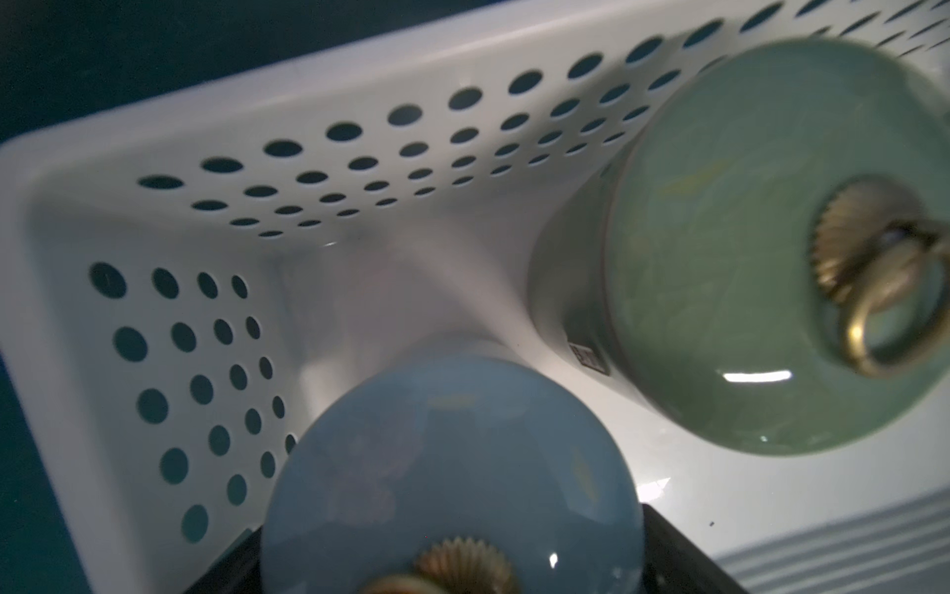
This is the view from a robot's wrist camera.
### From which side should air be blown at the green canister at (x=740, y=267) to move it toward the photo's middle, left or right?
right

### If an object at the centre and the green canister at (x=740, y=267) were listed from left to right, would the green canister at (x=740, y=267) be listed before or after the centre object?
after

